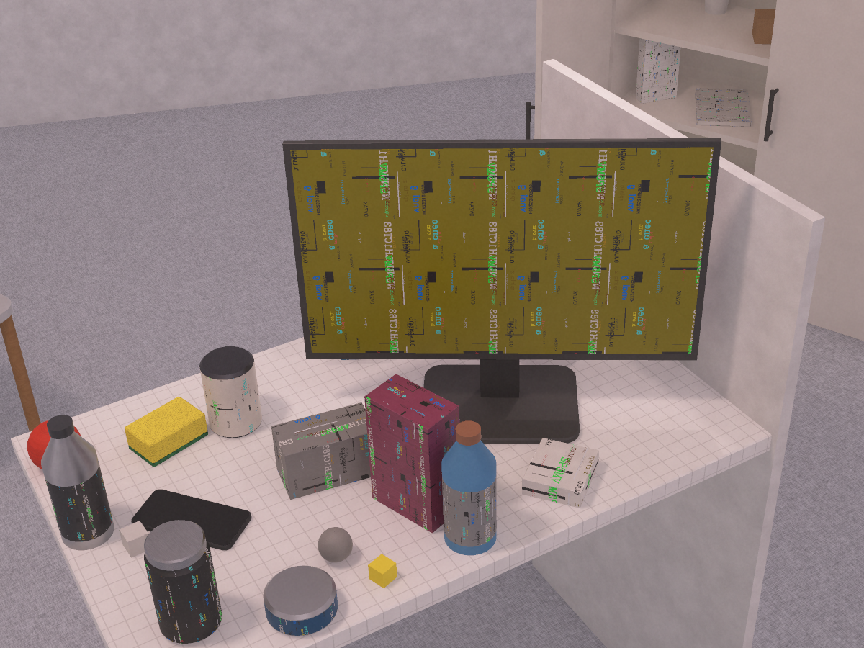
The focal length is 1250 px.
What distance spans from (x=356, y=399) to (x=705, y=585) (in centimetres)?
64.9

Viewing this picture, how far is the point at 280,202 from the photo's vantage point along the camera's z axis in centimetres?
380.9

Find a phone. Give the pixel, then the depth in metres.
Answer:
(198, 510), 1.611 metres

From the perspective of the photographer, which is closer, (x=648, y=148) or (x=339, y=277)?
(x=648, y=148)

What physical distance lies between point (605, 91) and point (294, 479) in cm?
72.3

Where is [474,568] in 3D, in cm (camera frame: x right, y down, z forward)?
(5.1, 29.8, 152.5)

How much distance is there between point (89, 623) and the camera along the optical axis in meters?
2.455

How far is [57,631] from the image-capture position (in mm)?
2441

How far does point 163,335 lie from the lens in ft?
10.677

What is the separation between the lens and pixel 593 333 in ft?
5.565

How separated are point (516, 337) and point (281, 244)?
6.546 feet

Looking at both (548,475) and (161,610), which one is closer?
(161,610)

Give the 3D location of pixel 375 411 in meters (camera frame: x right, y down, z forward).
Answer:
(-0.069, 0.107, 1.534)

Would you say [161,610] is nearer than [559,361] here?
Yes

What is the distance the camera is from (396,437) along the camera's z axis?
5.017 ft

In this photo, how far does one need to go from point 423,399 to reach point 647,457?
0.349 meters

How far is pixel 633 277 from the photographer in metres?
1.641

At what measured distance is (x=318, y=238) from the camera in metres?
1.630
